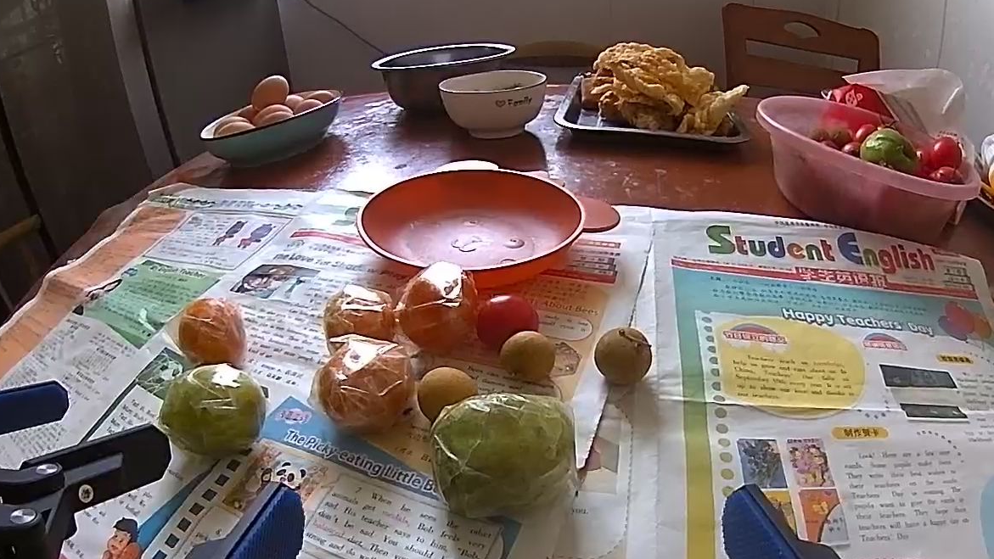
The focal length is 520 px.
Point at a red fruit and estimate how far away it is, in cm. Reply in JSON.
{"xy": [507, 313], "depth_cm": 24.7}
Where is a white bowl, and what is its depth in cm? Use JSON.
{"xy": [492, 103], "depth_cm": 47.2}
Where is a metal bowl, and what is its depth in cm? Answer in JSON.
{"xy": [412, 75], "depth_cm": 55.8}
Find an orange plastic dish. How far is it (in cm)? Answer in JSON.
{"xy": [507, 225], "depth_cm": 35.6}
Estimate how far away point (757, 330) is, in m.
0.26
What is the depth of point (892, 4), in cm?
76.5
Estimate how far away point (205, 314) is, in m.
0.24
